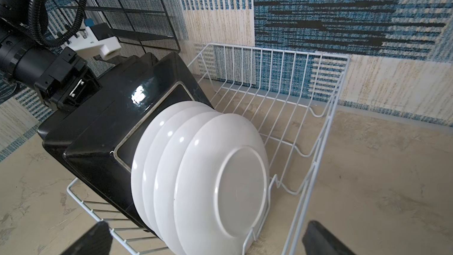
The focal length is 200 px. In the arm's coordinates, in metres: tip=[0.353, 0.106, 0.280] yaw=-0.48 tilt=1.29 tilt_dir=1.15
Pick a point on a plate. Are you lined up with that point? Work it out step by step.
Plate: at (220, 196)
Spot straight below the gripper: below the picture
Error right in the picture ≈ -0.009 m
Error up in the picture ≈ 0.084 m
Picture right, in the arm's axes = (cos(yaw), sin(yaw)) = (cos(-0.48), sin(-0.48)) = (0.887, -0.462)
Picture up, in the arm's axes = (-sin(yaw), cos(yaw)) = (0.462, 0.887)
Move = error right × picture right + error up × picture up = -0.009 × (0.887, -0.462) + 0.084 × (0.462, 0.887) = (0.031, 0.079) m
Target = tip + move = (0.353, 0.106) + (0.031, 0.079) = (0.384, 0.185) m
Length of the move = √(0.031² + 0.079²) = 0.085 m
Lined up (within 0.02 m)? 0.085 ≥ 0.02, so no
